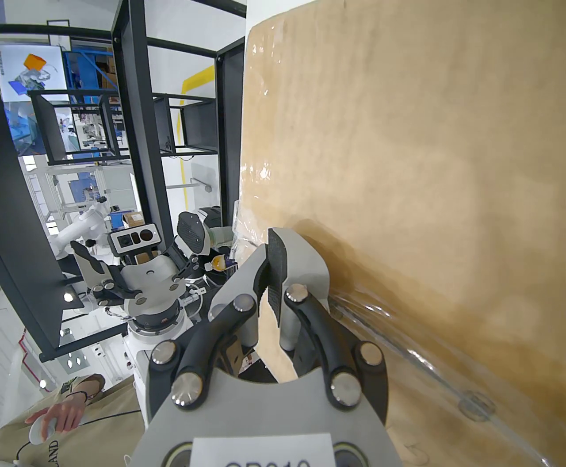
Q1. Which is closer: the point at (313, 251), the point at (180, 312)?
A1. point at (313, 251)

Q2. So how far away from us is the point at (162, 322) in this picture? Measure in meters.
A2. 0.265

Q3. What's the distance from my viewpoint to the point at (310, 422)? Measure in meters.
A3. 0.053

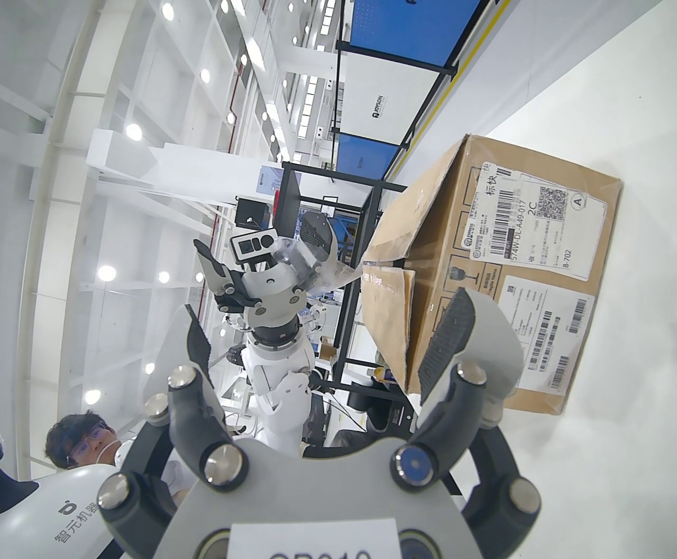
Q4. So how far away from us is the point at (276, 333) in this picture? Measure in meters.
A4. 0.309

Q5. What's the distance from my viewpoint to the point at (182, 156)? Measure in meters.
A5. 3.862

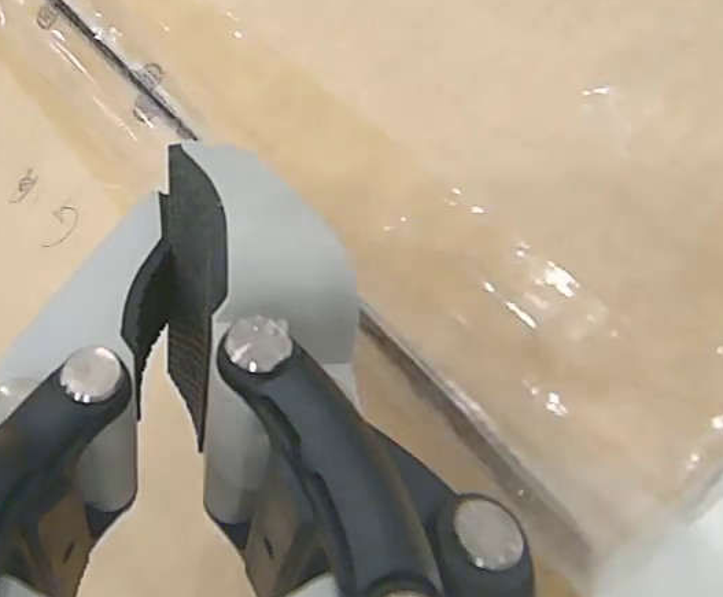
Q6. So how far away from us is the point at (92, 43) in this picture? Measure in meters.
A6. 0.200

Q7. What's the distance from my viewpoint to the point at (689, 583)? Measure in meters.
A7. 0.286

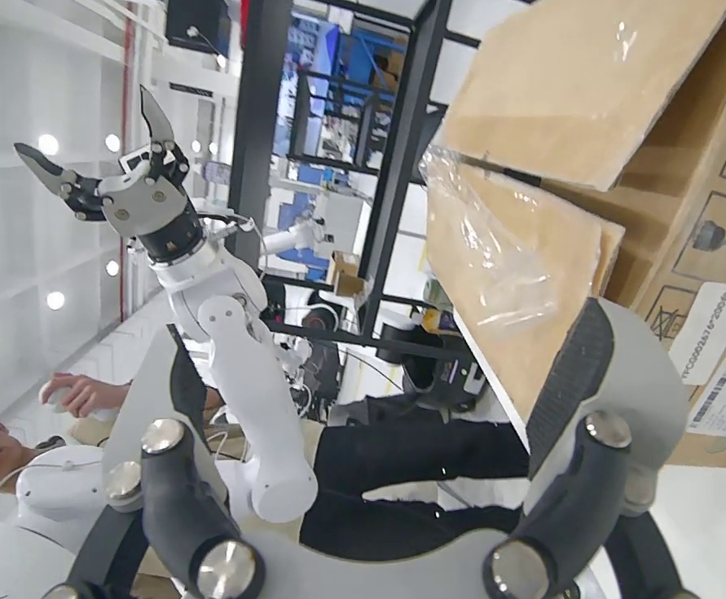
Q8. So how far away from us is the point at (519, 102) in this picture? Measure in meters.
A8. 0.251

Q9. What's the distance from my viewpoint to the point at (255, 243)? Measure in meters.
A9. 0.965

